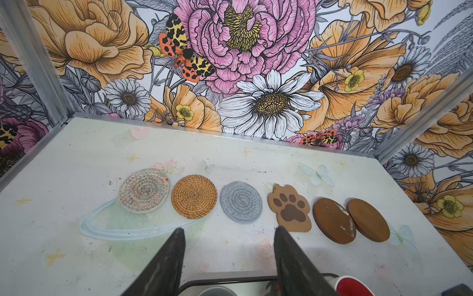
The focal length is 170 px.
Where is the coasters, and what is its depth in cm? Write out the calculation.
Position in the image: (241, 202)
Opposite edges: (223, 211), (259, 193)
Span in the image = sqrt((259 - 223)**2 + (211 - 193)**2) = 40 px
True span ~ 10.6 cm
Distance = focal length * true span / span in the image = 170 * 10.6 / 40 = 45.0 cm
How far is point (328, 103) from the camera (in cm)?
56.0
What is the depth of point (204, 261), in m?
0.319
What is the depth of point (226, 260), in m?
0.328
